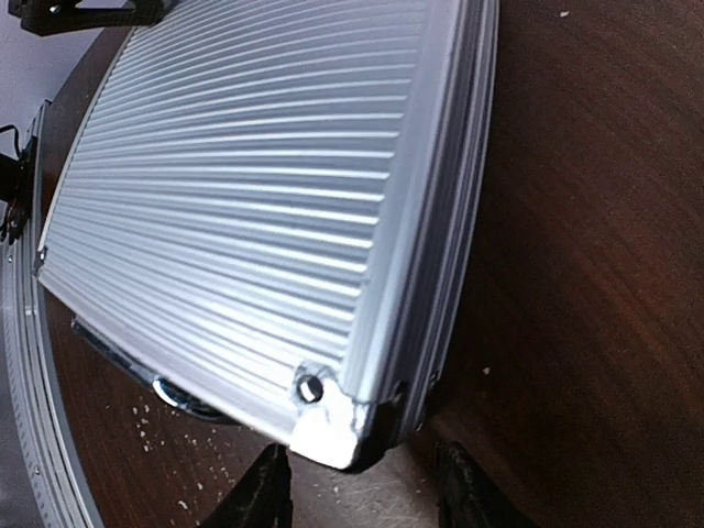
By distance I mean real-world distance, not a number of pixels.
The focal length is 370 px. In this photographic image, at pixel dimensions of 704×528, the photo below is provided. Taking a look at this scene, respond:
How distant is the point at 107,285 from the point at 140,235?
0.024 metres

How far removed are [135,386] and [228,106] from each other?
0.169 metres

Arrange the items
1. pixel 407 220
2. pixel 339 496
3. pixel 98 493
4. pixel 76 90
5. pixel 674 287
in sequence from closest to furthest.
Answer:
1. pixel 407 220
2. pixel 674 287
3. pixel 339 496
4. pixel 98 493
5. pixel 76 90

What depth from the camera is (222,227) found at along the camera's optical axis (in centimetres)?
9.1

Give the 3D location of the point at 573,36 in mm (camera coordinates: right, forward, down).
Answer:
(96, 126, -100)

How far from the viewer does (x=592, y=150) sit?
11.5 cm

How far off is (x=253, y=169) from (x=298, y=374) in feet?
0.171

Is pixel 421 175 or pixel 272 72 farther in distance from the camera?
pixel 272 72

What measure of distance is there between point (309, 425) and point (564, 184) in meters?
0.113

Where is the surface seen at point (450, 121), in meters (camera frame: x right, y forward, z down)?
(0.020, 0.075, -0.030)

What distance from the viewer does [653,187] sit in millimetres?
102

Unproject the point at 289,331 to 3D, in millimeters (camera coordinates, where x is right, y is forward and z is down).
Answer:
(-14, 76, 15)

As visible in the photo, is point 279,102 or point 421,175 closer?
point 421,175

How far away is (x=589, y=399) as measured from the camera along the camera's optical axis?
0.098 m

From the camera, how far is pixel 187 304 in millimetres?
91

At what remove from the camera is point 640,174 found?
10.5cm

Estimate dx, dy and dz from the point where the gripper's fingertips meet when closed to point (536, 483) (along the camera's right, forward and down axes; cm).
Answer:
(5.7, 0.6, 1.8)

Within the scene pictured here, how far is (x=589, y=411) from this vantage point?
0.097 m

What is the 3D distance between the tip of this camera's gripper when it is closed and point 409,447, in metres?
0.033

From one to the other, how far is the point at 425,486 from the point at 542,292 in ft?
0.256

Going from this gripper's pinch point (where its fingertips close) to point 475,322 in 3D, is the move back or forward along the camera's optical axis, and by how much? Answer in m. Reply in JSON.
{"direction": "forward", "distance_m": 0.028}

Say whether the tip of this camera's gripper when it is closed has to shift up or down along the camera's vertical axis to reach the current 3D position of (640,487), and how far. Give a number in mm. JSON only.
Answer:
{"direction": "down", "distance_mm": 20}

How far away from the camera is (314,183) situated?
82 mm

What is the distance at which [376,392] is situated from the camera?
67 mm

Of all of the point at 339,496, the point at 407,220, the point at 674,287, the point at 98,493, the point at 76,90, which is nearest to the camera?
the point at 407,220

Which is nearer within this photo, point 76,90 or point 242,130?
point 242,130

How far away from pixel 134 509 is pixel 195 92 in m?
0.234
